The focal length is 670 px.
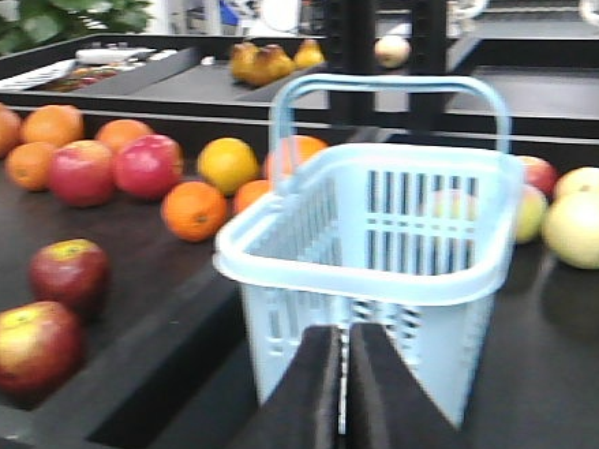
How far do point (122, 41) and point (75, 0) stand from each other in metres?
0.86

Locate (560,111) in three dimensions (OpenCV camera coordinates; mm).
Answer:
(495, -216, 1259)

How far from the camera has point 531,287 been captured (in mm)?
693

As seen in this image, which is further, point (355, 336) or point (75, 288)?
point (75, 288)

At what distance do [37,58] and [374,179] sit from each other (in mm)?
1498

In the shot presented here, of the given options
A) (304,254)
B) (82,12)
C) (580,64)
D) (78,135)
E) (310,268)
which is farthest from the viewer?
(82,12)

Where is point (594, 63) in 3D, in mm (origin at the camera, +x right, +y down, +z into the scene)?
(707, -387, 1584)

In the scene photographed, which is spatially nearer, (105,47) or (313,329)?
(313,329)

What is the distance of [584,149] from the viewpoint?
2.942ft

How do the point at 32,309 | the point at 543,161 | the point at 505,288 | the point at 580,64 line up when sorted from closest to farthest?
the point at 32,309 < the point at 505,288 < the point at 543,161 < the point at 580,64

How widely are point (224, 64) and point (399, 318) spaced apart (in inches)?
63.45

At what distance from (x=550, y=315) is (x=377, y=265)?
17.7 cm

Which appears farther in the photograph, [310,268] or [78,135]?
[78,135]

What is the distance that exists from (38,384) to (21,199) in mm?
558

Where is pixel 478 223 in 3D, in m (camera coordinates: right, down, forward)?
(0.172, -0.001, 0.642)

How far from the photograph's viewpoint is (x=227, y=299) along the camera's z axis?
576 millimetres

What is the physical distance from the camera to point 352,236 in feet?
2.27

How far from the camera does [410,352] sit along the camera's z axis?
442 mm

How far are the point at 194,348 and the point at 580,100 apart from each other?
107.5cm

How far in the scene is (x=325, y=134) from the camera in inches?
41.51

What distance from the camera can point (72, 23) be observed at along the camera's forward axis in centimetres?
289.4

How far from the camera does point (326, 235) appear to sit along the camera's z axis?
2.161 feet

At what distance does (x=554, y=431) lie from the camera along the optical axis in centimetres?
49.5
